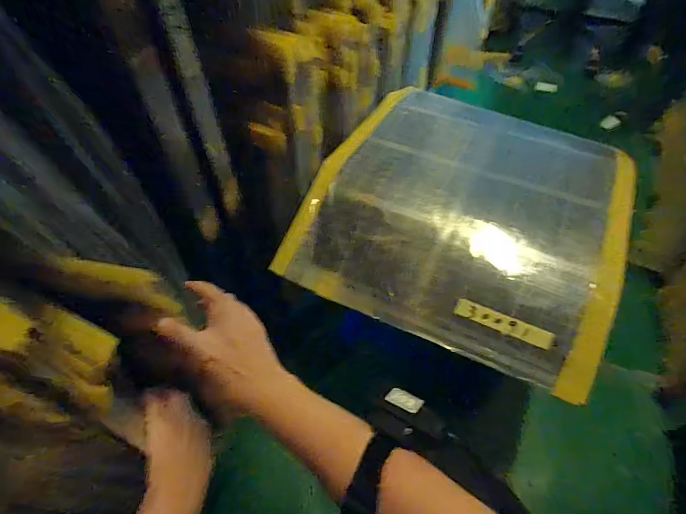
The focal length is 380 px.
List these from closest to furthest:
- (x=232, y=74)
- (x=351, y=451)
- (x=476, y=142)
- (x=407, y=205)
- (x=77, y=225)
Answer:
(x=351, y=451) < (x=77, y=225) < (x=232, y=74) < (x=407, y=205) < (x=476, y=142)

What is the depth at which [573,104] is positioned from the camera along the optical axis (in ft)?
6.035

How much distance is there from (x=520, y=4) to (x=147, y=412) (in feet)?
7.421

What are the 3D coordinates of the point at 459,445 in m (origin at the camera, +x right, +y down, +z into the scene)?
(0.207, 0.337, 0.678)

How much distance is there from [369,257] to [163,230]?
265mm

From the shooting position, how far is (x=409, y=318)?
498 millimetres

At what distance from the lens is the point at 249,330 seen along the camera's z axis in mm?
402

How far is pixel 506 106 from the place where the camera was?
197.8 cm

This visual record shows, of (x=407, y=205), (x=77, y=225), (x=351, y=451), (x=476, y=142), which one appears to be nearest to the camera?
(x=351, y=451)

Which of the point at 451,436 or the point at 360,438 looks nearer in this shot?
the point at 360,438

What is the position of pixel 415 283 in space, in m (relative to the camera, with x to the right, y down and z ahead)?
(0.096, 0.036, 0.507)

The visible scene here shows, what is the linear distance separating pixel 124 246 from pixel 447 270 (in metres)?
0.375

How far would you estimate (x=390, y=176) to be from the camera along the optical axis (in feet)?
1.902

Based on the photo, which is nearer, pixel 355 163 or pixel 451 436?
pixel 355 163

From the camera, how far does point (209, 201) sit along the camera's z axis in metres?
0.476

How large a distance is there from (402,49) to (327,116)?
342 millimetres

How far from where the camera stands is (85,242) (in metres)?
0.353

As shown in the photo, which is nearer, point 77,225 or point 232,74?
point 77,225

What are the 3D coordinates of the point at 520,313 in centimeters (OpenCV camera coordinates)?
(21.6, 6.9, 46.2)

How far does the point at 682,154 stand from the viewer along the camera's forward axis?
1170 mm

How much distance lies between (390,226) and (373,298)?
0.105 metres

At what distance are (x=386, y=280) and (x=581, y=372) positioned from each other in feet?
0.817

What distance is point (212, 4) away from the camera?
0.392 meters
